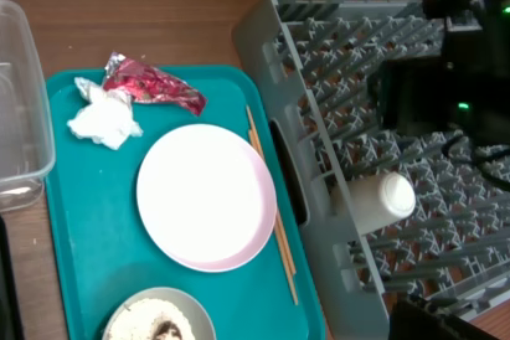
Q1. The pale pink plate located at (205,180): still ahead of the fingertips after they advance 9 inches in the direction they face? True or false?
A1. true

Q2. Test item: indicate whether the white tissue located at (103,123) is located left or right of the gripper.
A2. The white tissue located at (103,123) lies to the gripper's left.

Q3. Determine the left-right offset of the red wrapper located at (153,86) from the fingertips. Roughly is fine.
A3. The sideways correction needed to align the end effector with the red wrapper located at (153,86) is 2 inches left.

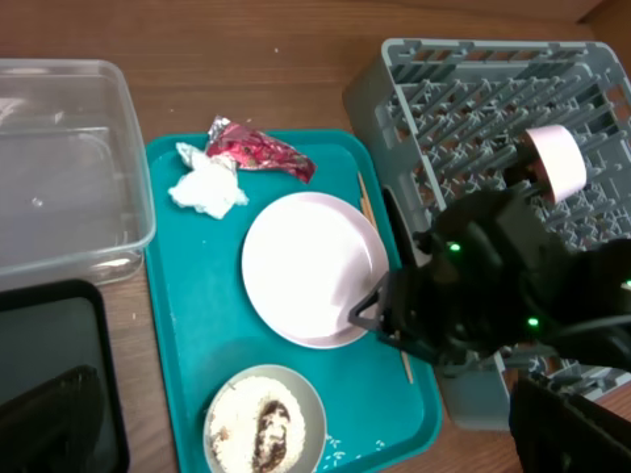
Q4. The white tissue located at (207,191): still ahead of the fingertips after they advance 36 inches in the direction they face? True or false?
A4. false

Q5. Test item: indicate whether the off-white bowl located at (274,372) is located left or right of the gripper.
A5. The off-white bowl located at (274,372) lies to the gripper's left.

Q6. Determine the left-right offset of the white tissue located at (207,191) from the fingertips. Roughly is fine.
A6. The sideways correction needed to align the end effector with the white tissue located at (207,191) is 4 inches left.

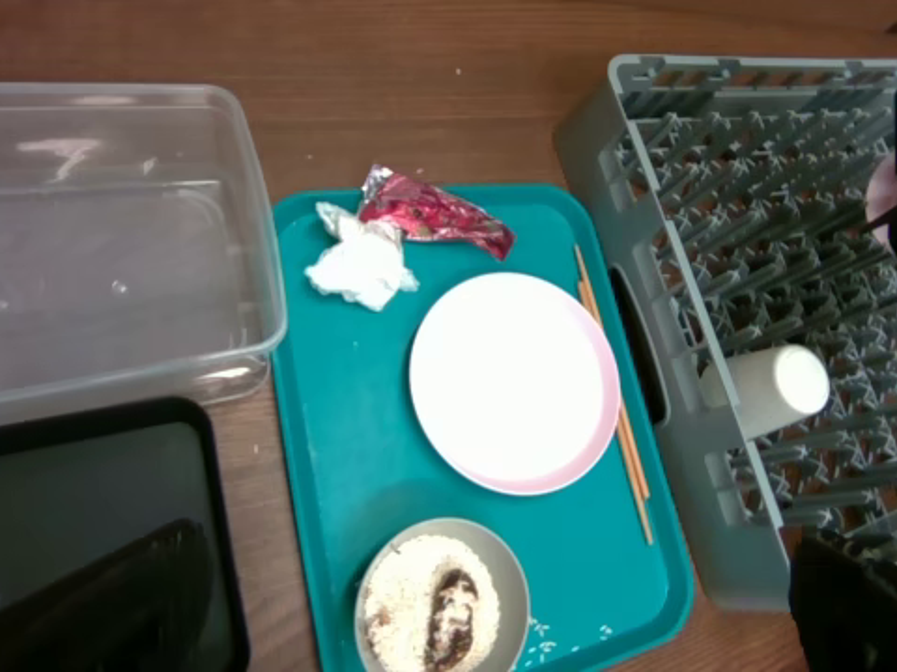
Q7. The red wrapper located at (434,215): still ahead of the fingertips after they advance 26 inches in the direction they face? True or false?
A7. false

Q8. Test item: indicate whether the red wrapper located at (434,215) is located left or right of the gripper.
A8. The red wrapper located at (434,215) lies to the gripper's left.

Q9. Determine the left-right offset of the white tissue located at (359,271) from the fingertips. Roughly is fine.
A9. The sideways correction needed to align the end effector with the white tissue located at (359,271) is 4 inches left.

